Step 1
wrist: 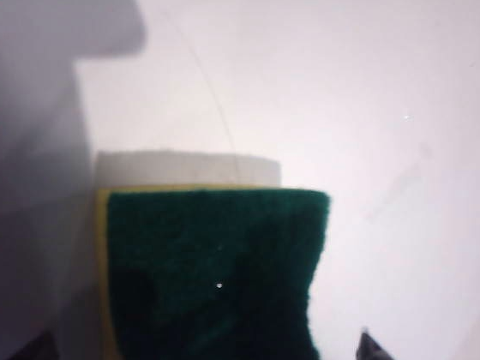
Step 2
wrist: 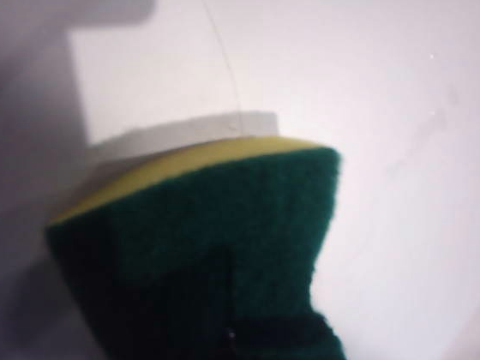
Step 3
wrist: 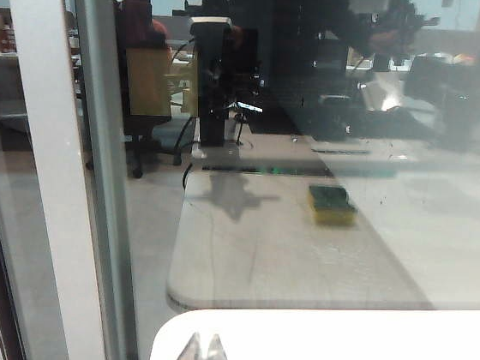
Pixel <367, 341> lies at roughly 0.40 meters from the camera.
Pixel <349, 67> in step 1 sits 0.17 meters from the camera.
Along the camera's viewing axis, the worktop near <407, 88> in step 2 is 0.15 meters out.
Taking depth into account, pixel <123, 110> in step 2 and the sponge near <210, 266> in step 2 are 0.04 meters apart.
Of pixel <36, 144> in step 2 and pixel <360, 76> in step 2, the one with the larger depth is pixel <360, 76> in step 2.
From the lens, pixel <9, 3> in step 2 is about 0.08 meters away.
